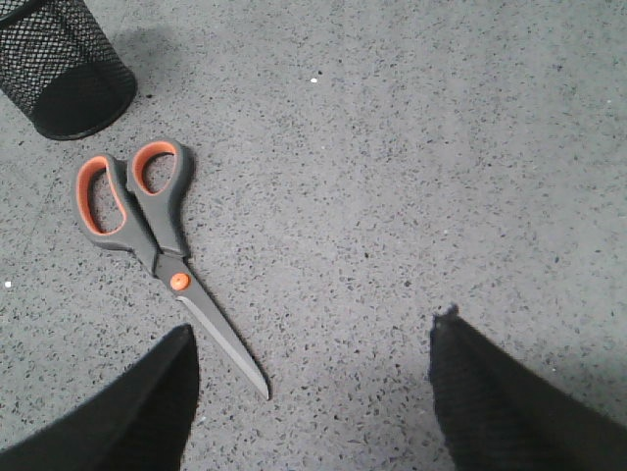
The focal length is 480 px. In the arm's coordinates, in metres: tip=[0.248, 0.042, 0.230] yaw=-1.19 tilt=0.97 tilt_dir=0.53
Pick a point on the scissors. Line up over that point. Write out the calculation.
Scissors: at (149, 233)
Spot straight below the gripper: (377, 443)
Error right in the image ≈ -0.124 m
Error up in the image ≈ 0.122 m
Image right, in the arm's axes = (cos(yaw), sin(yaw)) = (cos(-1.19), sin(-1.19)) = (0.372, -0.928)
Image up, in the arm's axes = (-sin(yaw), cos(yaw)) = (0.928, 0.372)
Move = error right * image right + error up * image up = -0.124 * (0.372, -0.928) + 0.122 * (0.928, 0.372) = (0.067, 0.160) m
Goal = tip + move = (0.248, 0.042) + (0.067, 0.160) = (0.315, 0.202) m
Length of the move = sqrt(0.067^2 + 0.160^2) = 0.173 m
Lined up to begin with (within 0.02 m)? 0.173 >= 0.02, so no
